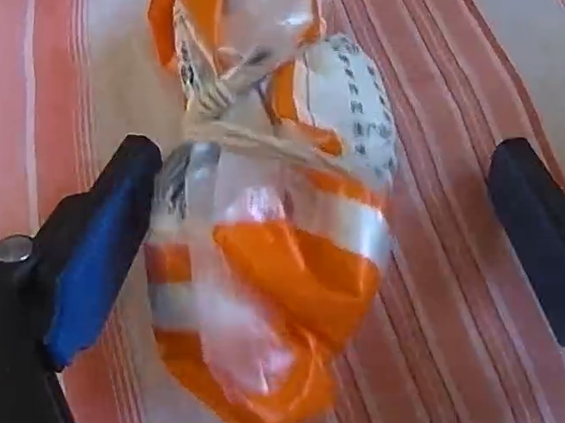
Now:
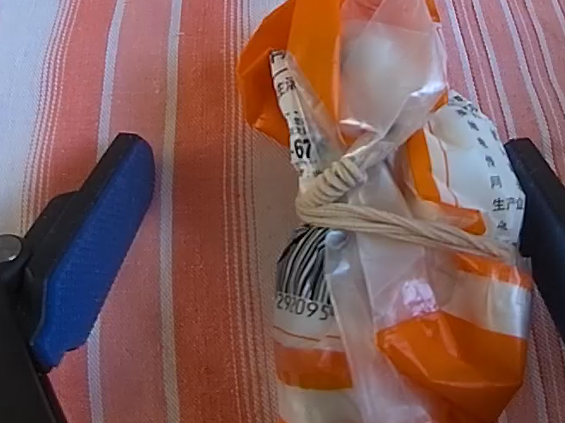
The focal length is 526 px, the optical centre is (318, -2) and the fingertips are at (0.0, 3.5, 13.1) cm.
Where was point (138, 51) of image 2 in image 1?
[2, 58]
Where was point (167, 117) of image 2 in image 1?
[27, 111]
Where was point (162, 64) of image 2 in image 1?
[22, 66]
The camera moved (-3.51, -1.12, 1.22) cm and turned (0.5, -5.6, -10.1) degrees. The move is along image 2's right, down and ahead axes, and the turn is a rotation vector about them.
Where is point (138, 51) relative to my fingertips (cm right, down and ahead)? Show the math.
Match in image 1: (2, 58)
Lens distortion: too large to triangulate
Estimated depth ~ 13.5 cm
Right of the camera ~ -4.8 cm
Down from the camera ~ 1.4 cm
Offset = (right, down, depth) - fingertips = (-4.8, 1.4, 13.5) - (0.0, 3.5, 13.1) = (-4.8, -2.1, 0.4) cm
Between the fingers? no
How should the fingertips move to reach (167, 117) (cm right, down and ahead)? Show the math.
Match in image 1: (27, 111)
Lens distortion: too large to triangulate
Estimated depth ~ 12.4 cm
Right of the camera ~ -3.7 cm
Down from the camera ~ 2.9 cm
Offset = (right, down, depth) - fingertips = (-3.7, 2.9, 12.4) - (0.0, 3.5, 13.1) = (-3.7, -0.6, -0.7) cm
Between the fingers? maybe
